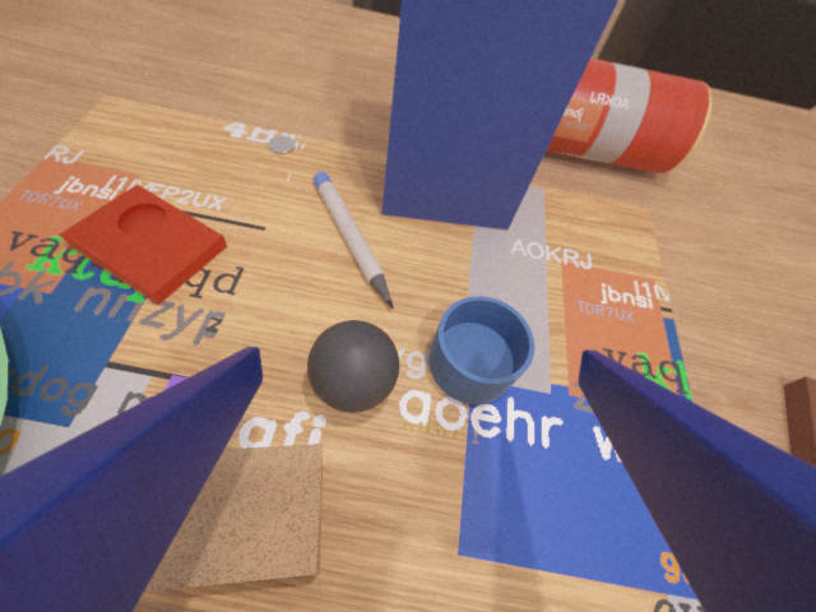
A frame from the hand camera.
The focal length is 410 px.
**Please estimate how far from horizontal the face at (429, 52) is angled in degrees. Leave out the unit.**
90

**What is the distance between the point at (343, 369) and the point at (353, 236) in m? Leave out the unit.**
0.103

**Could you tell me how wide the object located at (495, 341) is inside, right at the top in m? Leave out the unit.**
0.042

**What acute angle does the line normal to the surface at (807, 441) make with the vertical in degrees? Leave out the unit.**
90

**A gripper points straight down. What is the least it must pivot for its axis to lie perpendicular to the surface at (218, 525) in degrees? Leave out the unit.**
27

